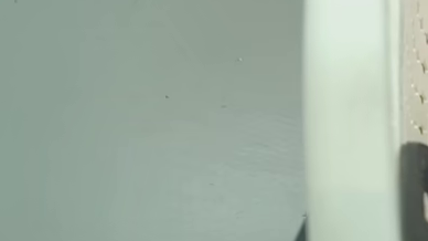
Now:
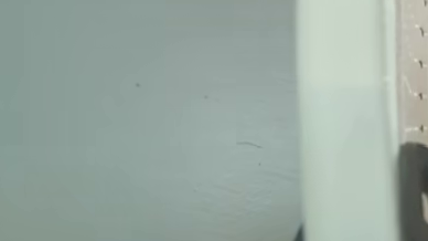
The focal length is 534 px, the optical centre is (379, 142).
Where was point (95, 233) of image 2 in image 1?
out of view
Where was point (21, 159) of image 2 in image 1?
[19, 180]
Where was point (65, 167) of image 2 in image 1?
[63, 190]
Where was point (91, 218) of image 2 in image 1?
out of view
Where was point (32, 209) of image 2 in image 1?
[25, 231]
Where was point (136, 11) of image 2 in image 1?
[146, 40]
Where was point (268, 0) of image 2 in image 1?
[275, 35]
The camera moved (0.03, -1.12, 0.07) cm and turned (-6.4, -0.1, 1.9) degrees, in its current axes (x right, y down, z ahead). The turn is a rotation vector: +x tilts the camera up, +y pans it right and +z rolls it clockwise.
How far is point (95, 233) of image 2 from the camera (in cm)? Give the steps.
Same point in image 1: out of view, so can't triangulate
Depth ~ 22.9 cm
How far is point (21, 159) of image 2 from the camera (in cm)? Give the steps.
Same point in image 1: (19, 180)
Lens distortion: too large to triangulate
Depth ~ 22.7 cm
